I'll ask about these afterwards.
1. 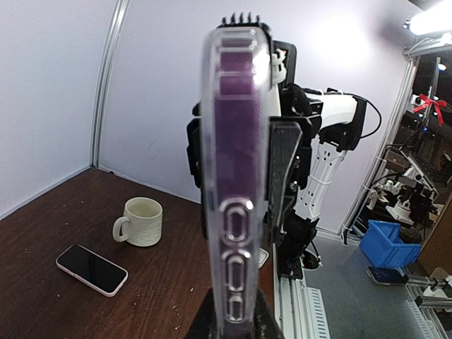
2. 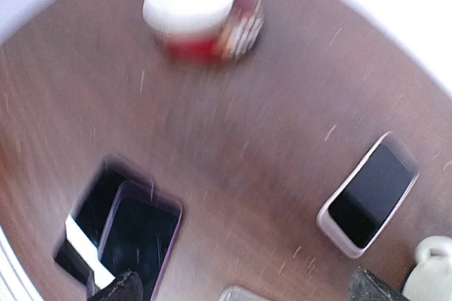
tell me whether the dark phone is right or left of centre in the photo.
Right

